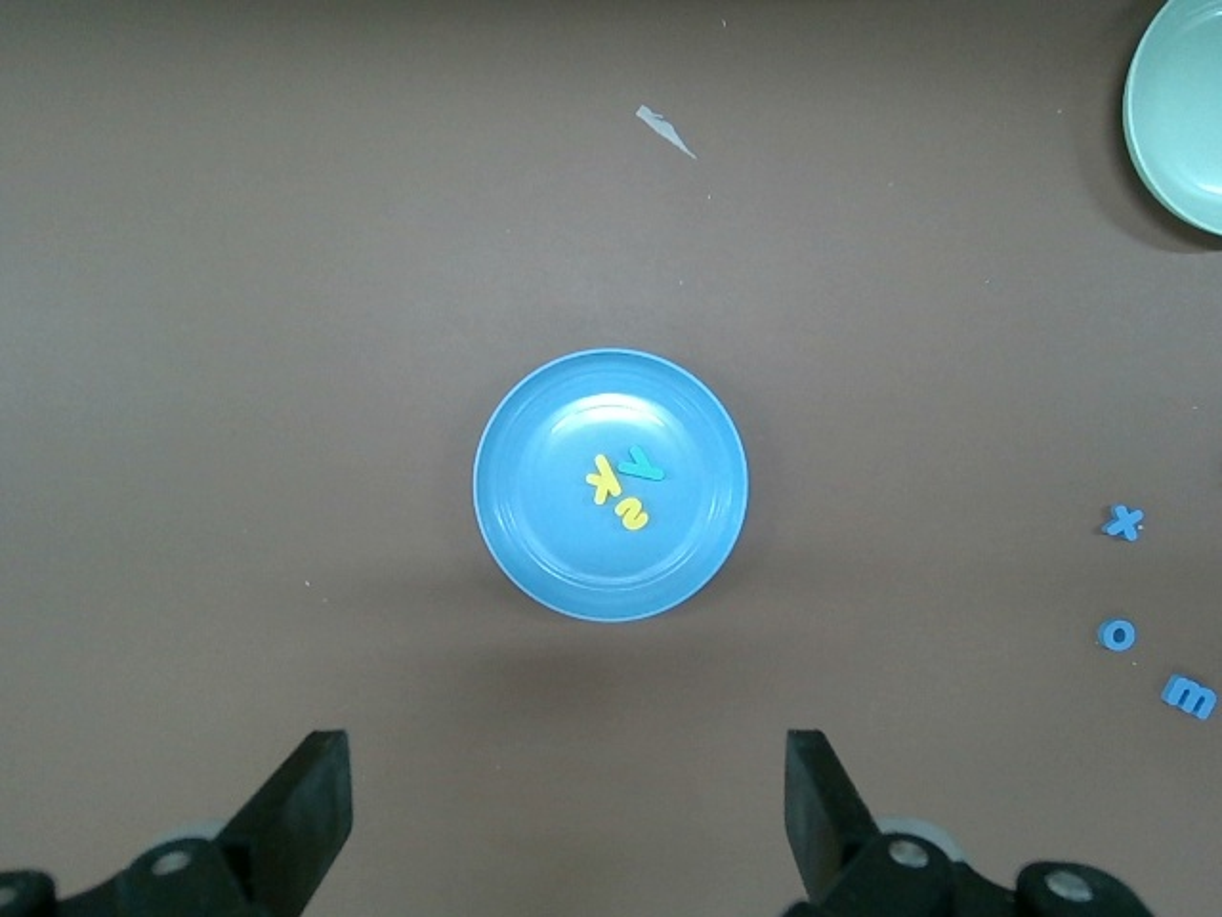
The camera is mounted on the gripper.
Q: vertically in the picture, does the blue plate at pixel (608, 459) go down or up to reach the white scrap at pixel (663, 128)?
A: Up
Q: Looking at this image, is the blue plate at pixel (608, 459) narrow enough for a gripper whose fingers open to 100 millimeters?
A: No
